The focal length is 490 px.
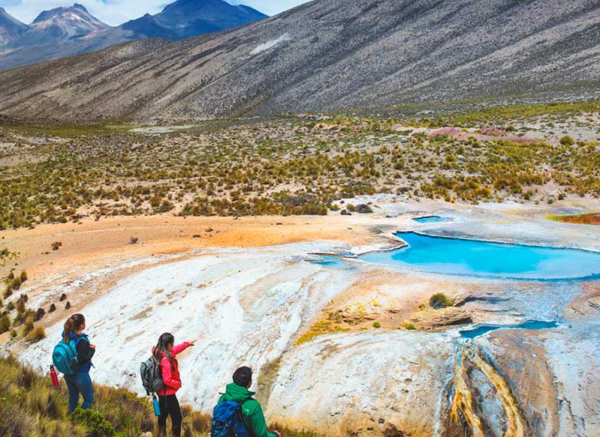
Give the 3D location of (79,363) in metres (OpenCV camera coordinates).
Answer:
(-3.17, 2.10, 6.69)

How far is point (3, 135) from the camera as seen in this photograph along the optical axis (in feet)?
234

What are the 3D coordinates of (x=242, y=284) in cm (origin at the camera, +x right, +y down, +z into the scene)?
(-176, 199, 1450)

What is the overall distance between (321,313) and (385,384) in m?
3.09

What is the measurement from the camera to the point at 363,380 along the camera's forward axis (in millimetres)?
10361

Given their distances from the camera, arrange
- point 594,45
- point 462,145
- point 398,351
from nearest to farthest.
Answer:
point 398,351 < point 462,145 < point 594,45

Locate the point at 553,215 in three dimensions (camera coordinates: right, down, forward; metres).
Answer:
(11.57, -0.10, 23.82)

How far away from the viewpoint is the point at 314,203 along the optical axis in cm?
2596

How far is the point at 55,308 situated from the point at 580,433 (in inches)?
537

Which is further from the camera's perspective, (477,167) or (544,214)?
(477,167)

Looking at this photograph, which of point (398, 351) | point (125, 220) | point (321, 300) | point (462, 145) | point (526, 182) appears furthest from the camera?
point (462, 145)

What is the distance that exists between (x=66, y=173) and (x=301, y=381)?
113ft

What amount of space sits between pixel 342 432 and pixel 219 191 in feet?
71.5

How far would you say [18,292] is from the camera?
15591 millimetres

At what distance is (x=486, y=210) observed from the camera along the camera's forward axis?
25.0m

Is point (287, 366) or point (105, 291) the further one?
point (105, 291)

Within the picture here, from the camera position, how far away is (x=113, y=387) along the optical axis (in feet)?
33.2

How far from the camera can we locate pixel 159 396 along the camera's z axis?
682 cm

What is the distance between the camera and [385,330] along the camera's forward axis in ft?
39.2

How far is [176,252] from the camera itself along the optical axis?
18030 mm

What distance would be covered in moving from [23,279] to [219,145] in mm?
35245

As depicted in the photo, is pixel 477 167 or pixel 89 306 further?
pixel 477 167

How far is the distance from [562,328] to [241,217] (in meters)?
15.8
